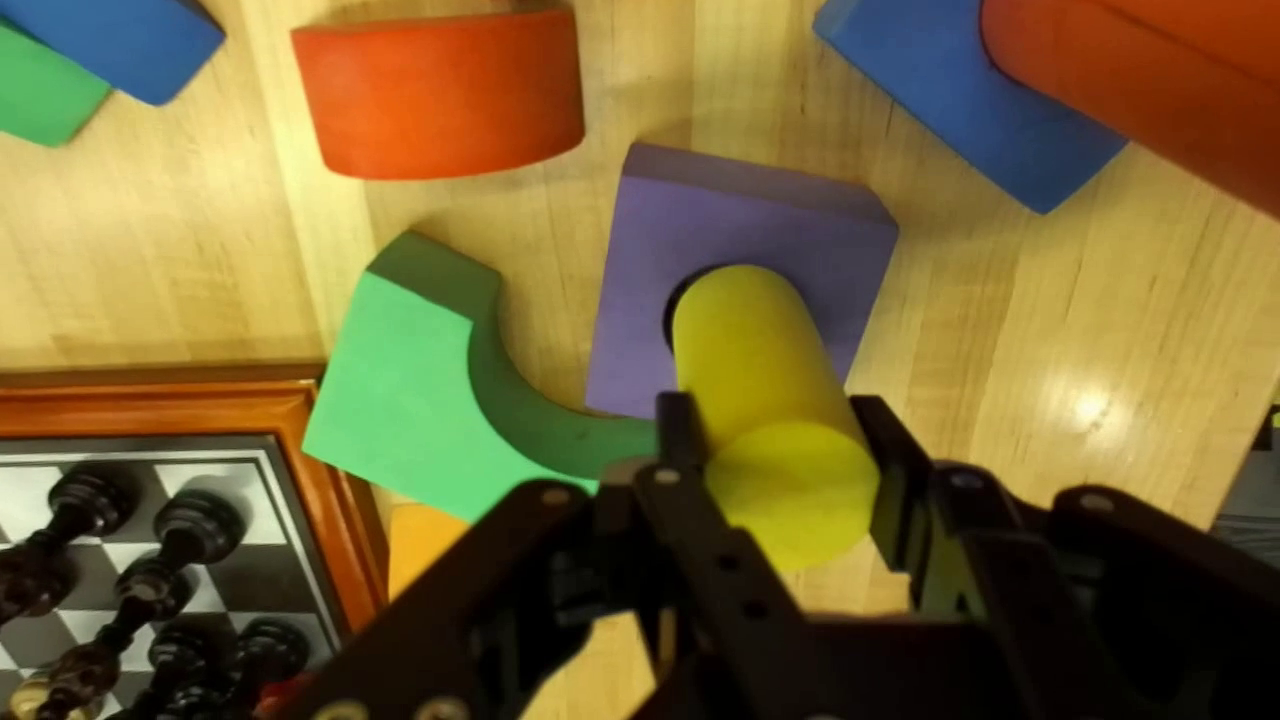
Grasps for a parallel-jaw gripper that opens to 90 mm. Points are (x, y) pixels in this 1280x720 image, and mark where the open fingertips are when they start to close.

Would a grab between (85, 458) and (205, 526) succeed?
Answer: No

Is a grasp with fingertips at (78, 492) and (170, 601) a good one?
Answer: No

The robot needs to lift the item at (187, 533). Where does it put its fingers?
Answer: [[138, 495], [249, 564]]

